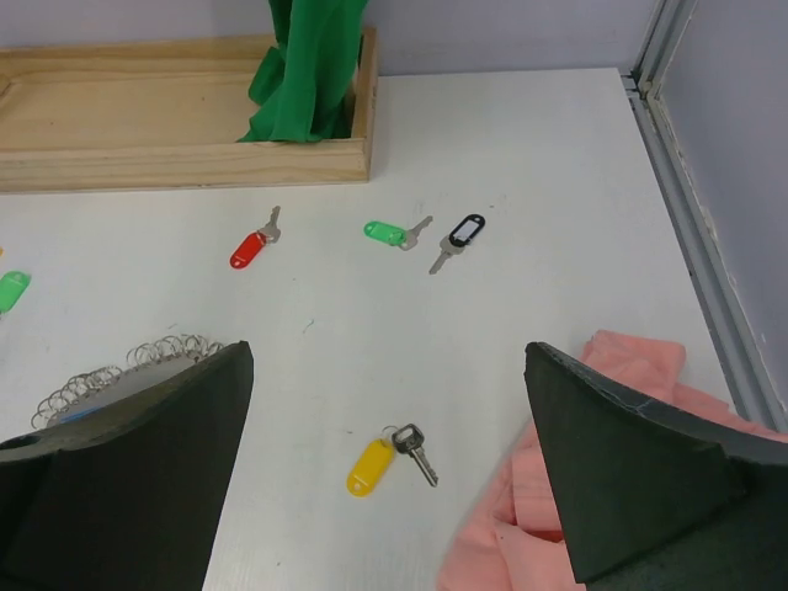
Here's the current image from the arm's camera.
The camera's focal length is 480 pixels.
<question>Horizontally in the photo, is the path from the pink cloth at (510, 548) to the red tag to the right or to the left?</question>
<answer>left</answer>
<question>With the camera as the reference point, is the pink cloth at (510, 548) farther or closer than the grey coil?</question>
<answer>closer</answer>
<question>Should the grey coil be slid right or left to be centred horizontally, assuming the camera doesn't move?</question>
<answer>right</answer>
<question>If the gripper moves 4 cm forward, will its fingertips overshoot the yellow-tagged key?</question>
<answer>no</answer>
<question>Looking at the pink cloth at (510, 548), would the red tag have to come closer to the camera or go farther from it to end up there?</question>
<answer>closer</answer>
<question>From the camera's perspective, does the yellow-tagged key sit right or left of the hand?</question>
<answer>left</answer>
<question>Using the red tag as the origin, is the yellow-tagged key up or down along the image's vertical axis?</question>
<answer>down</answer>
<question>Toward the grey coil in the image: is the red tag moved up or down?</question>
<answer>down</answer>
